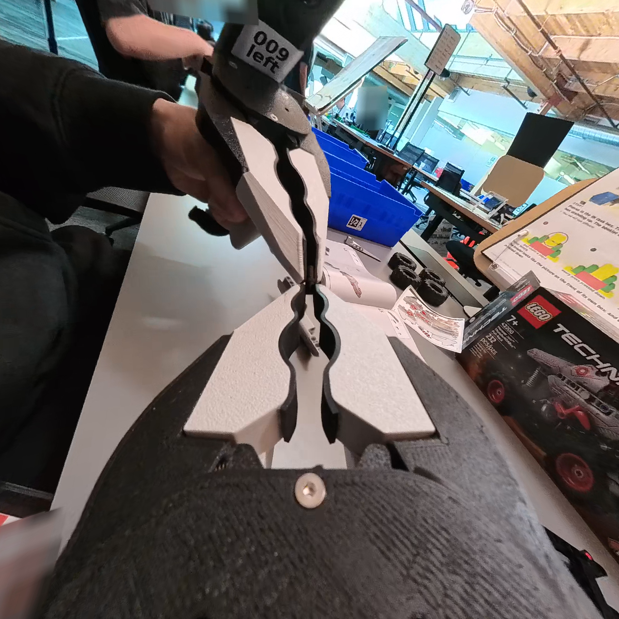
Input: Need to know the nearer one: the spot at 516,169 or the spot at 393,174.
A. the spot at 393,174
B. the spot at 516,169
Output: B
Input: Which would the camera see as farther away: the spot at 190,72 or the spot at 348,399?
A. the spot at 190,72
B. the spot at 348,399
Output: A
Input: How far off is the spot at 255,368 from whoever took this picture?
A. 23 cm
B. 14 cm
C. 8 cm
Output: C
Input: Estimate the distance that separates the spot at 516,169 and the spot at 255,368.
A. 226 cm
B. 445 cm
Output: A
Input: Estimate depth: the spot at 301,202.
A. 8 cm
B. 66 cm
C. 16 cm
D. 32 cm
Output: C
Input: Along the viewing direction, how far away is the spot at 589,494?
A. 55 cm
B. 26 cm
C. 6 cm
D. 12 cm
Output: B
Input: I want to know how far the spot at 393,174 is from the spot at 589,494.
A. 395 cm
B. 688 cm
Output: A
